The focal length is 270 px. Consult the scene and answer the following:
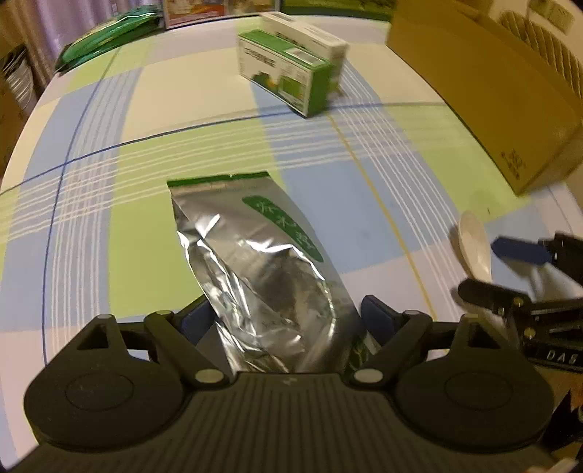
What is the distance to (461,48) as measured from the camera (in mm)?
229

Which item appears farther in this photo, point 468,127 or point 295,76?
point 468,127

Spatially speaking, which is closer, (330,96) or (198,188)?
(198,188)

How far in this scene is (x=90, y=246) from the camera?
0.172 m

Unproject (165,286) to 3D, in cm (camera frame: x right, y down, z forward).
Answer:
(-8.2, 3.5, 16.4)

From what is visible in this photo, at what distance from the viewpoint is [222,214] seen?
0.451 feet

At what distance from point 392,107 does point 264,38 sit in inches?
6.40

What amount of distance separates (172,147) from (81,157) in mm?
110

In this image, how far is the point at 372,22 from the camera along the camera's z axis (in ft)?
1.409

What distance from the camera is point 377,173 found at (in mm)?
224

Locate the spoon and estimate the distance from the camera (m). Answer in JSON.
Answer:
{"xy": [473, 243], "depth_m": 0.187}

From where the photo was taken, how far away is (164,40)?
336mm

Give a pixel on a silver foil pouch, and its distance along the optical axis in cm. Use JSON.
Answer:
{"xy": [254, 262], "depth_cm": 12.6}

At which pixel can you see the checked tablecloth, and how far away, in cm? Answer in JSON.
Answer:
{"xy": [91, 203], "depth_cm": 19.0}

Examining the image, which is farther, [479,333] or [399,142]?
[399,142]

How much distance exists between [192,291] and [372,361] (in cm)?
13.0

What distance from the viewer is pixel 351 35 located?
0.371 meters

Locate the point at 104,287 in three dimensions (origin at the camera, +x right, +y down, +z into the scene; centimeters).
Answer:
(-13.2, 3.9, 15.9)

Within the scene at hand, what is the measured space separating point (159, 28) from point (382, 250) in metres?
0.522

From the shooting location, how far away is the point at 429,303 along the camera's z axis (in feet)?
0.556
